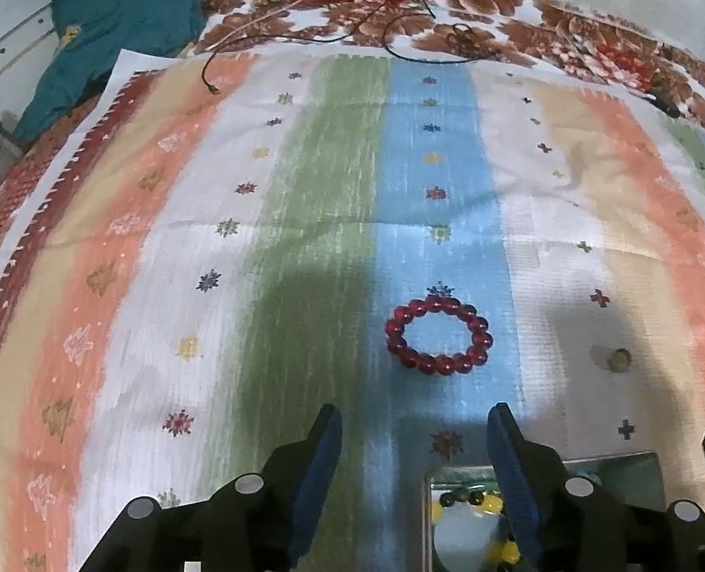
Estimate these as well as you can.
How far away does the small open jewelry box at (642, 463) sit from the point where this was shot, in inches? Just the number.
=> 6.0
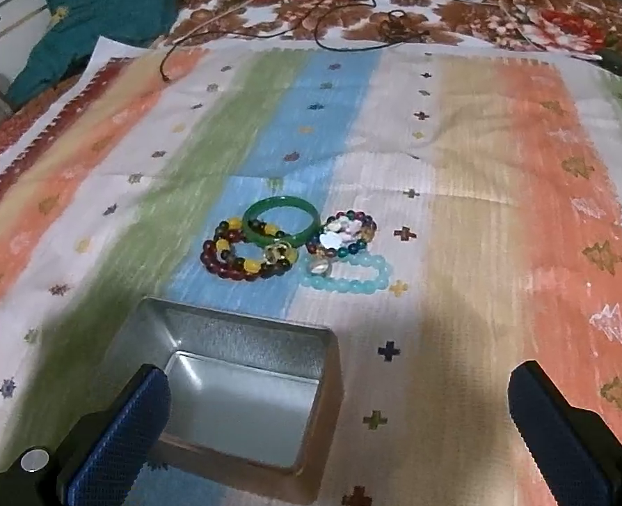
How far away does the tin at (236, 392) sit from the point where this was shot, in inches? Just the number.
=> 11.7
